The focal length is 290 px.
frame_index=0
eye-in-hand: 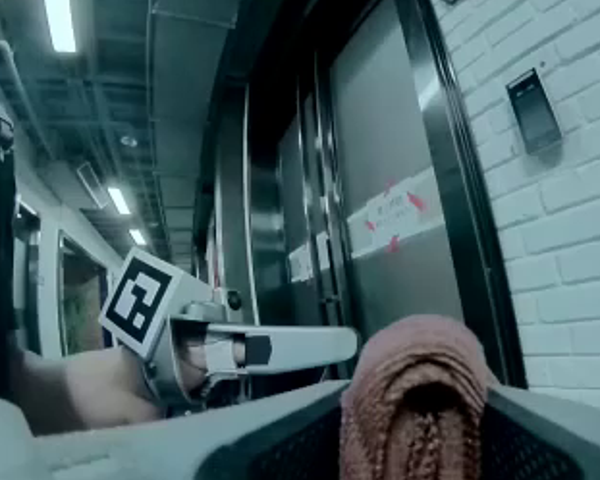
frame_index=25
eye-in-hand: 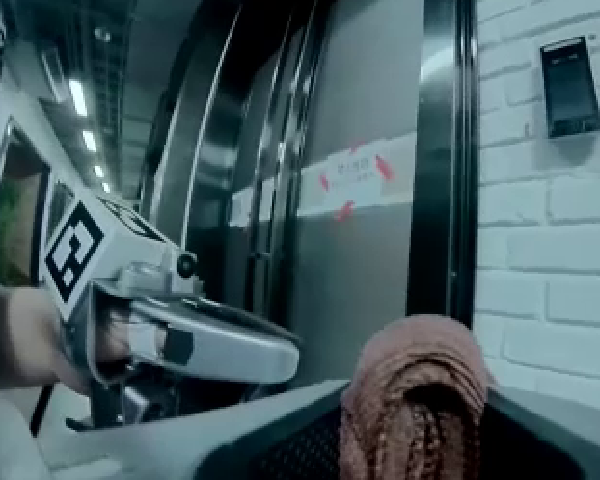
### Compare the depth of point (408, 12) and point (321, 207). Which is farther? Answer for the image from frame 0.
point (321, 207)

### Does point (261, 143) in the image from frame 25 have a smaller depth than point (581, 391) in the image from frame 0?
nope

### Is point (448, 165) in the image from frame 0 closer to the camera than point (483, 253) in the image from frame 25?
nope

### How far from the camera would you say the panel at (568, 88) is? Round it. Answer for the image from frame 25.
24cm

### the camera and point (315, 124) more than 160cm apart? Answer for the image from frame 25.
nope

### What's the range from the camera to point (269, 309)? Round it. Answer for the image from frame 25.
124cm

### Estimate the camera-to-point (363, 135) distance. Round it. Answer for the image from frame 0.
128cm

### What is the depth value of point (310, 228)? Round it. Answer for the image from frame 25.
116cm

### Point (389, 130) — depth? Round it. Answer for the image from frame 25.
82cm

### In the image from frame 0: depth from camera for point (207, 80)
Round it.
267cm

